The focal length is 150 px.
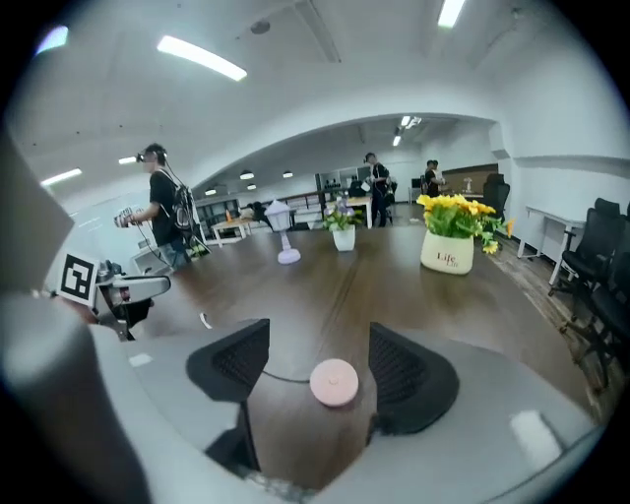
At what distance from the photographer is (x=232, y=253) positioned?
66.8cm

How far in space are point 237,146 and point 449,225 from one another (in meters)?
4.031

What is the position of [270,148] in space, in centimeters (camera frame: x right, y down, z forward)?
(-104.2, -220.1, 277.1)

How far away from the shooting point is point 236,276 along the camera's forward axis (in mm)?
430

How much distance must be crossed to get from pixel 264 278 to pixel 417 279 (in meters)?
0.385

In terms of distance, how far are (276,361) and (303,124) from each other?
127.75 inches

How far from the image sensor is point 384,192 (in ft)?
9.345

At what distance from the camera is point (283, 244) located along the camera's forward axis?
0.473m

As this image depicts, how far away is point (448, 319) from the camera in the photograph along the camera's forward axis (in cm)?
16.9

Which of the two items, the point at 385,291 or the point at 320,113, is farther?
the point at 320,113

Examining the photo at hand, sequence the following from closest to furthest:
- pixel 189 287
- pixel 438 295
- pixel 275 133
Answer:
pixel 438 295, pixel 189 287, pixel 275 133

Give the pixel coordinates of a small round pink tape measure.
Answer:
[335,383]

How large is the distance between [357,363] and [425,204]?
350 millimetres

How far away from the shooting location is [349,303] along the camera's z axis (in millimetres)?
256

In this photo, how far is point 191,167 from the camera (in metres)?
3.301

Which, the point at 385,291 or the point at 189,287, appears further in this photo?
the point at 189,287

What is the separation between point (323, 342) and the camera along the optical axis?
19.0cm

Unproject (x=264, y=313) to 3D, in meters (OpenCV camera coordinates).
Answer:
(-0.103, 0.125, 0.261)
